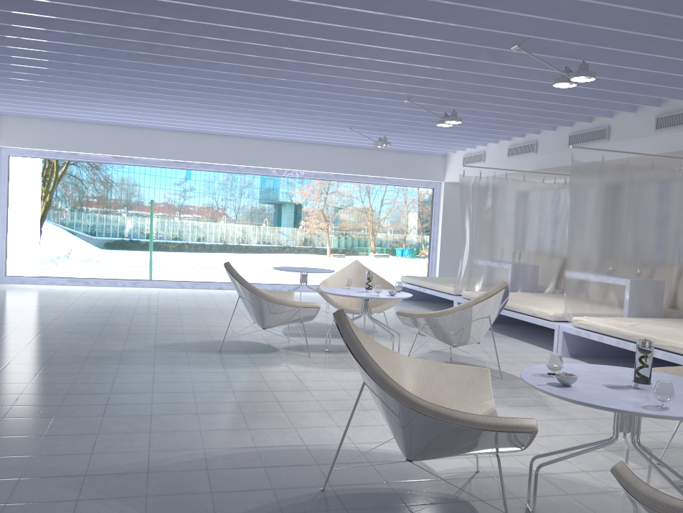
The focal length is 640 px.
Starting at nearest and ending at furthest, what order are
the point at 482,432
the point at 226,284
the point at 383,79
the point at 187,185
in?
the point at 482,432 < the point at 383,79 < the point at 226,284 < the point at 187,185

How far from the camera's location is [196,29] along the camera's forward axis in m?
4.73

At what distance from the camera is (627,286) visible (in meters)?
6.23

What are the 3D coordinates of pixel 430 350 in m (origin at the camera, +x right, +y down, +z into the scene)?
(0.84, 0.88, 5.96)

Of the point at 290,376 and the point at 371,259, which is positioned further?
the point at 371,259

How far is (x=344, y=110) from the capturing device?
7585 mm

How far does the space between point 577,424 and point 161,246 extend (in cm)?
913

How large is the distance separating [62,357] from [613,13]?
4542 mm

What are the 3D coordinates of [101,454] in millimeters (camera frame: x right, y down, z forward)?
(-1096, 903, 2891)

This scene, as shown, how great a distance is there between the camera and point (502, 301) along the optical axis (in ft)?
16.4

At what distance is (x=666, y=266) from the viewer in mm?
6338

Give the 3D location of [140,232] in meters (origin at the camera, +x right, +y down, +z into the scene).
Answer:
(-3.62, -0.43, 11.43)

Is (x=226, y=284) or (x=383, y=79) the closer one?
(x=383, y=79)

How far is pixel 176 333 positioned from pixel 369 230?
6.98 metres

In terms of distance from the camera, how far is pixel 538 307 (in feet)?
21.2

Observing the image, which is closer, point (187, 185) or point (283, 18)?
point (283, 18)

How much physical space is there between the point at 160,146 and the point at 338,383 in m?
6.47

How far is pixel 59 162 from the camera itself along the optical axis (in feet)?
36.1

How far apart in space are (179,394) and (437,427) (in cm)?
224

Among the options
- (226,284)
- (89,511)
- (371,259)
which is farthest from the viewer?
(371,259)

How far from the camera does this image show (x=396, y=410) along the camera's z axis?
7.50 feet

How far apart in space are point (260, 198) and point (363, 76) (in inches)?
253

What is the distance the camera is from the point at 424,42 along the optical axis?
4848mm
